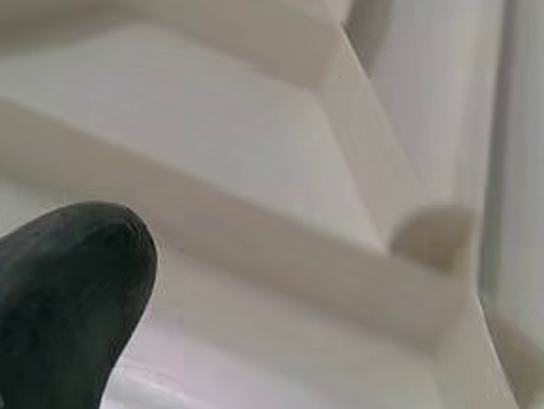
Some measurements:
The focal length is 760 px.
**how far is pixel x=68, y=376 from pixel x=10, y=361 in real life
(Unit: centimetres) A rough figure will do.**
1 cm

**Depth to pixel x=30, y=383, please. (Unit: centimetres) A rough figure will do.**
7 cm

**How far is pixel x=68, y=276 from pixel x=100, y=385? (Unit: centimetres) A rough figure will do.**
2 cm

**How far does the camera sit from pixel x=68, y=376? (Unit: centimetres) A rough figure will do.**
8 cm

**Pixel x=17, y=235 is how far from pixel x=30, y=383? (Unit: centimetres) A rough figure will do.**
2 cm

